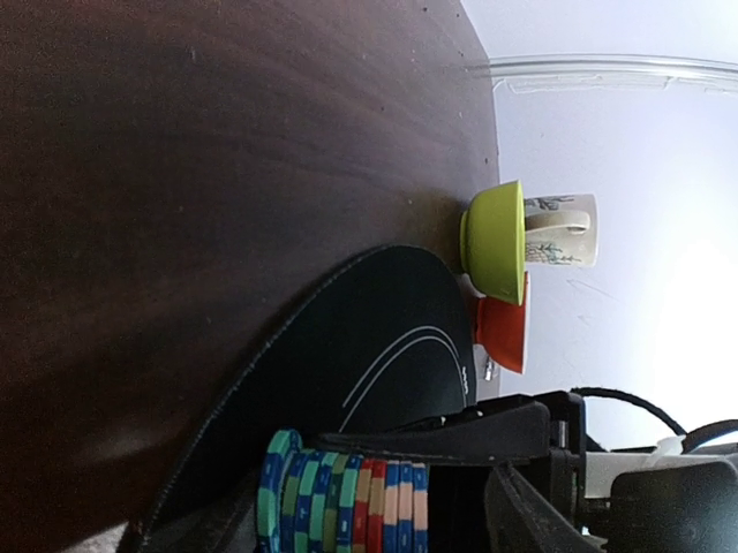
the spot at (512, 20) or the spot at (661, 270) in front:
the spot at (512, 20)
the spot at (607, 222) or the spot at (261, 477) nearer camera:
the spot at (261, 477)
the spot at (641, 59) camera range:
51.0 centimetres
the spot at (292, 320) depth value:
10.9 centimetres
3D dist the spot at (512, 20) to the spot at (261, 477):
58.3 centimetres
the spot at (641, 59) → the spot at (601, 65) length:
8.4 centimetres
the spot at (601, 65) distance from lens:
54.5 centimetres
